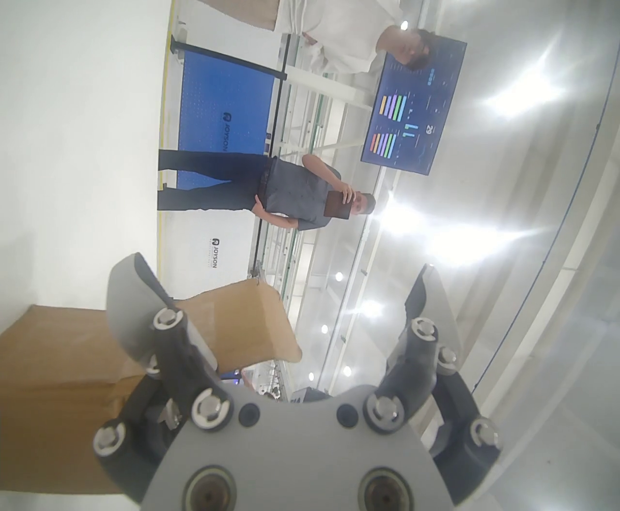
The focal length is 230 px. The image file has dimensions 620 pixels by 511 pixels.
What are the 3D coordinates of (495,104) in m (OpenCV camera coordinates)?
(2.752, -2.128, 3.056)

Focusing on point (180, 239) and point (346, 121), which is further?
point (346, 121)

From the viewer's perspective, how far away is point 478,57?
3046 mm

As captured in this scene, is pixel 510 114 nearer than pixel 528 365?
Yes

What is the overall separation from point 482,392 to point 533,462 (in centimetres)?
145.5

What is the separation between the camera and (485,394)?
4073 millimetres

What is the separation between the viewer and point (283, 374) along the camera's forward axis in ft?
22.182

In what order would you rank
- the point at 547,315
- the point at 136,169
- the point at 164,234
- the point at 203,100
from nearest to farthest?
the point at 136,169 < the point at 203,100 < the point at 164,234 < the point at 547,315

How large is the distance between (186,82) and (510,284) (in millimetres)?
5316

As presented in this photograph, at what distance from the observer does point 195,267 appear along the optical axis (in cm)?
304.4

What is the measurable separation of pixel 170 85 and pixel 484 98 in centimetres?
412.2

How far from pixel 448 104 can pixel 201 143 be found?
3173 mm

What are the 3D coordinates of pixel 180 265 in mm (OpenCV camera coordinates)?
(-1566, 133, 2979)

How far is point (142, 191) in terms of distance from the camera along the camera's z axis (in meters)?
0.331

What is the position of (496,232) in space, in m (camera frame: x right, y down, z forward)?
(3.106, -0.359, 3.557)

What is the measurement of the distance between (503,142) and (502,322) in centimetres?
288.4

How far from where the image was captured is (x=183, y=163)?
1528mm

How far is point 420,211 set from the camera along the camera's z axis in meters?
4.187

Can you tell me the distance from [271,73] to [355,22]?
5.640 feet

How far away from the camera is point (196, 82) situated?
2356 mm

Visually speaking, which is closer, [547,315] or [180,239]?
[180,239]

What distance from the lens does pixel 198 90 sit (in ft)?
7.814

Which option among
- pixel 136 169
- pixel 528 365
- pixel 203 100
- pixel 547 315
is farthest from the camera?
pixel 528 365
